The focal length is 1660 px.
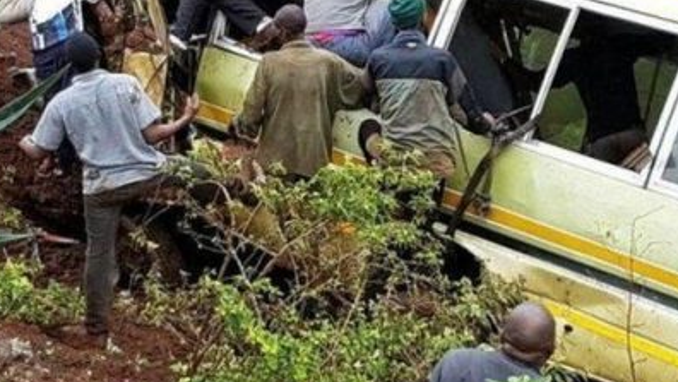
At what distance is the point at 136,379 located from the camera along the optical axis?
26.2 ft

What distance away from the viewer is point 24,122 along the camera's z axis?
385 inches

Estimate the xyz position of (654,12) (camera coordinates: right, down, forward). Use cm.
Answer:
(147, -83, 768)

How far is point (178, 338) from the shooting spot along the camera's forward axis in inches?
309

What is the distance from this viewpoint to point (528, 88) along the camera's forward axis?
326 inches

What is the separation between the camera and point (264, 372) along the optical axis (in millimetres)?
6265

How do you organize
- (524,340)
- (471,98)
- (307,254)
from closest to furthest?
1. (524,340)
2. (307,254)
3. (471,98)

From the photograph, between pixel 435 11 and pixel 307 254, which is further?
pixel 435 11

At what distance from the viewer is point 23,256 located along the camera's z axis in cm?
900

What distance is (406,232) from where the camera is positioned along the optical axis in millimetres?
6809

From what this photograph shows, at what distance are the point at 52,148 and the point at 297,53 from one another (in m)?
1.29

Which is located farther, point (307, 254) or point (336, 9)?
point (336, 9)

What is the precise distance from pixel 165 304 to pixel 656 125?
2.47m

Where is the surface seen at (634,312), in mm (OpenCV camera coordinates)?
(1335, 549, 7509)

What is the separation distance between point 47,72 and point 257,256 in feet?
6.17

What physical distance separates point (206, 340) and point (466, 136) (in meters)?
2.09

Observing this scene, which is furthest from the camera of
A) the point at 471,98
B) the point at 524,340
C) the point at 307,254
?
the point at 471,98

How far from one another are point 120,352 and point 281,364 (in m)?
2.15

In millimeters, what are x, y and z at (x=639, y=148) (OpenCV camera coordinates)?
(1418, -201, 7810)

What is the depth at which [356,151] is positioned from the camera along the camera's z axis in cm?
858

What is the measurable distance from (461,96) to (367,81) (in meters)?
0.53

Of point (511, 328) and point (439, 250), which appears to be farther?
point (439, 250)

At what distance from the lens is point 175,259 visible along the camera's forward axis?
9.32 metres
